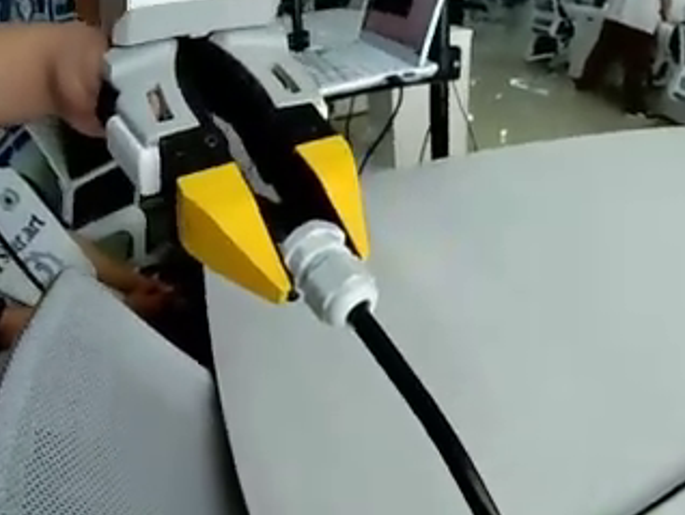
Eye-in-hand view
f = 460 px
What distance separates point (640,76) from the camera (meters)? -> 2.777
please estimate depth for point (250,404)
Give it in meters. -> 0.365
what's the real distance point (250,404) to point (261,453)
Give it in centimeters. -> 5.0
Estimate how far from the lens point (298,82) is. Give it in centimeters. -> 18.1
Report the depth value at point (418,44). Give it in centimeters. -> 57.5
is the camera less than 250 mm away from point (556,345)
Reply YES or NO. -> NO
